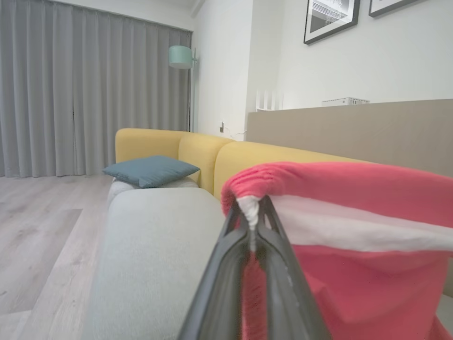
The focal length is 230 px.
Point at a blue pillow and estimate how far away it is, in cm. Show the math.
Pixel: (150, 171)
Opposite edges: (116, 178), (193, 165)
Span in the image = √((193 − 116)² + (178 − 165)²) = 78 px
Actual span ≈ 50.8 cm
Distance from the camera = focal length × actual span / span in the image = 230 × 50.8 / 78 = 149.8 cm
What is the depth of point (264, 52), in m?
1.776
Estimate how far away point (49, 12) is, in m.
2.518
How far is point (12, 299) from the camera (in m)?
0.890
